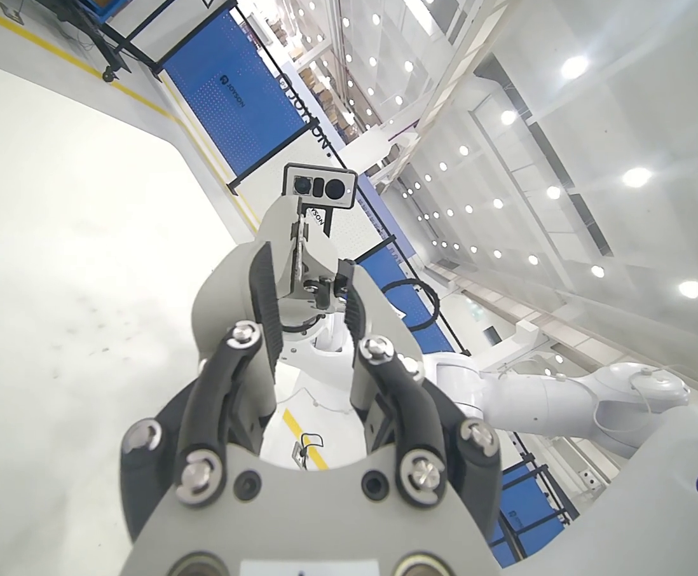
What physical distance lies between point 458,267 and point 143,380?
815.5cm

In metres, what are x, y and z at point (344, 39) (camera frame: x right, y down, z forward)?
(-0.075, -5.270, 6.082)

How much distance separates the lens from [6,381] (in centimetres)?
17.7

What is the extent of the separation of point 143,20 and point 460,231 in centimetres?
702.7

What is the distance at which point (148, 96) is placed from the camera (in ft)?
7.610

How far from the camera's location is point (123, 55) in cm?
223.2

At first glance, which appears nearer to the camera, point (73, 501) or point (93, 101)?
point (73, 501)

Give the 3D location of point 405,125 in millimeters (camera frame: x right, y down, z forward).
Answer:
(1118, -3173, 5895)

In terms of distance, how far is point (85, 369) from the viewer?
0.236 meters

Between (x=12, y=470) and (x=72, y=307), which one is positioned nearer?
(x=12, y=470)

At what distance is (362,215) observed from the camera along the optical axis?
10.121ft

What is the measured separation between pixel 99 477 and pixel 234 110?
132.57 inches

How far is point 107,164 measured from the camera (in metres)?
0.389

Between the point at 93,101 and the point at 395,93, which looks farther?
the point at 395,93

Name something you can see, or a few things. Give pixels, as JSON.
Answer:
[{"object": "key", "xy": [302, 245]}]

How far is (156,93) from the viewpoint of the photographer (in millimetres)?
2522

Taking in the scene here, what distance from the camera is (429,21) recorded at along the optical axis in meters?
4.369

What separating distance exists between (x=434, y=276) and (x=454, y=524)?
795.2 cm
